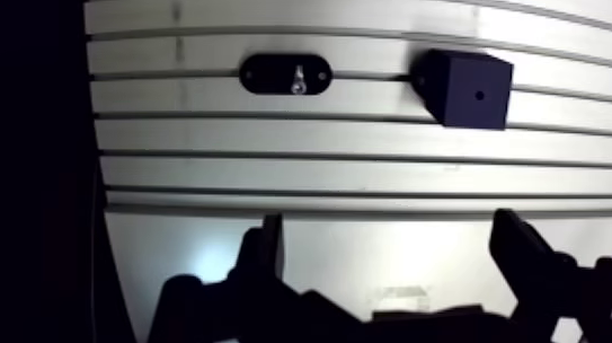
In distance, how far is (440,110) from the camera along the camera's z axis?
44.7 cm

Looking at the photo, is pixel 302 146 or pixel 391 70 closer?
pixel 391 70

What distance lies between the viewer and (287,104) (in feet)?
1.650

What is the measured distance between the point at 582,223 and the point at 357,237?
0.351 meters

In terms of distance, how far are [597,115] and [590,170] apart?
3.32 inches

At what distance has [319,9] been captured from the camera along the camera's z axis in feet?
1.509

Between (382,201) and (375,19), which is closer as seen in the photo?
(375,19)

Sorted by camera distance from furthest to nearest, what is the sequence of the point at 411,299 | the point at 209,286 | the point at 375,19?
the point at 411,299 → the point at 375,19 → the point at 209,286

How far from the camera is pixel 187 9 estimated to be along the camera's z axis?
1.501 ft

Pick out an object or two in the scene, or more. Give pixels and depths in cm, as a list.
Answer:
- holder [259, 75]: 47.2 cm
- block [468, 88]: 42.3 cm

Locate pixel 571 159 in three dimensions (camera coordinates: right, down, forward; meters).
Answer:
(0.375, -0.017, 0.528)

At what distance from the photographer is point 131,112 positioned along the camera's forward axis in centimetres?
50.6

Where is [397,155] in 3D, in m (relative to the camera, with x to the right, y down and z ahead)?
(0.113, -0.020, 0.530)

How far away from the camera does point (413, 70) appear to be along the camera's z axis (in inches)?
19.14

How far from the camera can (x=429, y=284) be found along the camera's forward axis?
0.593m

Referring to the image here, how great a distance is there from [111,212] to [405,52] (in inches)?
16.93

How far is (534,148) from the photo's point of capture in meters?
0.523

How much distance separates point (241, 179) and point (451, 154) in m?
0.267
